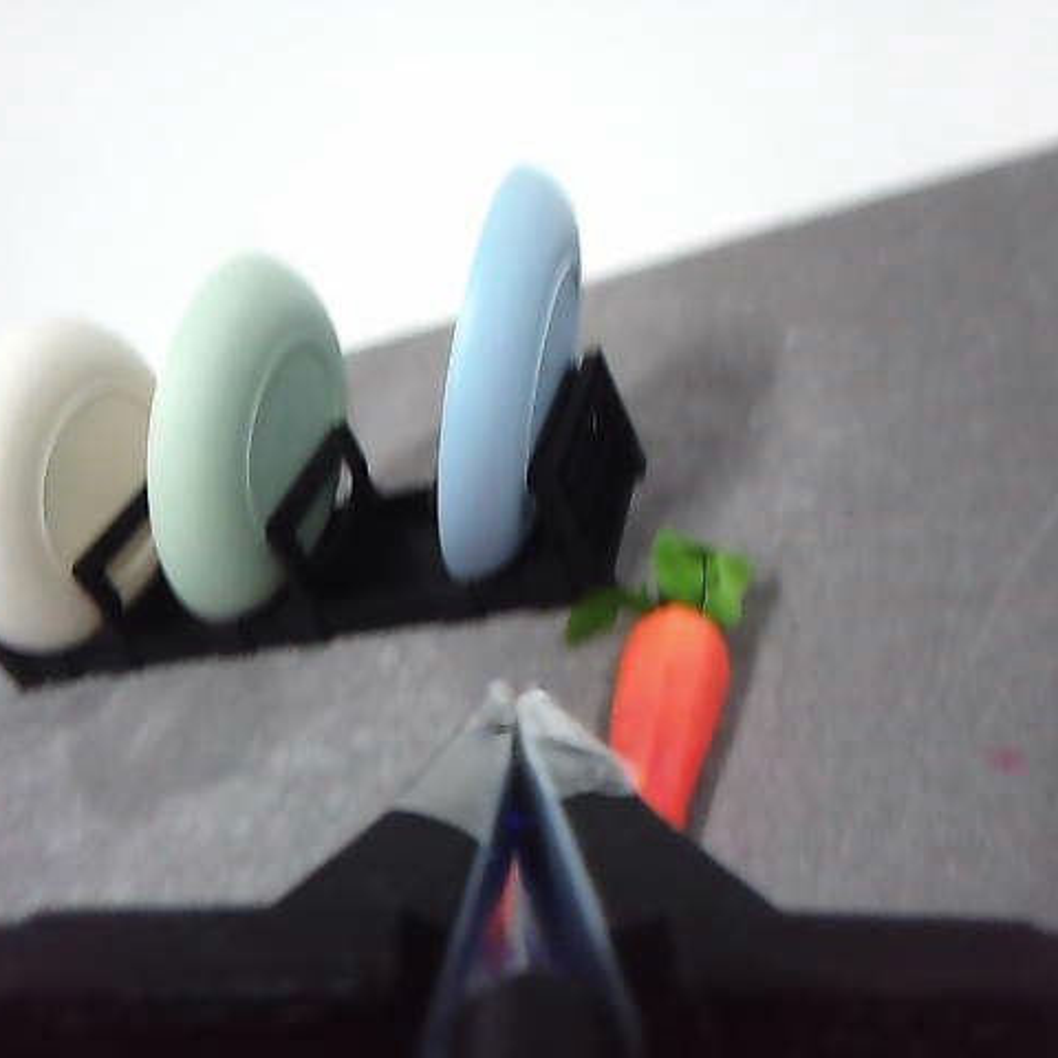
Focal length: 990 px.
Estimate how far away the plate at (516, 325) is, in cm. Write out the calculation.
Real size ≈ 17.4 cm
Edge pixels: (452, 575), (558, 189)
Apparent size = √((558 − 452)² + (575 − 189)²) = 400 px
Depth = focal length × real size ÷ apparent size = 990 × 17.4 ÷ 400 = 43.1 cm
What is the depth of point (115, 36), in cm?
75.5
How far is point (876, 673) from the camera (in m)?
0.377
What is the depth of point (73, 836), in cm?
48.9
